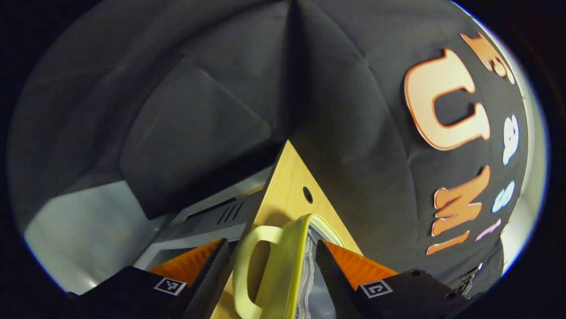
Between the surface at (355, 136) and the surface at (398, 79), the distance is 24 cm.
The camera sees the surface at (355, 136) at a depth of 50 cm.
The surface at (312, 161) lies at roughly 60 cm from the camera.
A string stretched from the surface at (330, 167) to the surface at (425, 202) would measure 44 cm.
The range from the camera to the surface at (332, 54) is 38 cm.
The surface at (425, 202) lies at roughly 53 cm from the camera.
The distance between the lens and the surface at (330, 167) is 58 cm.
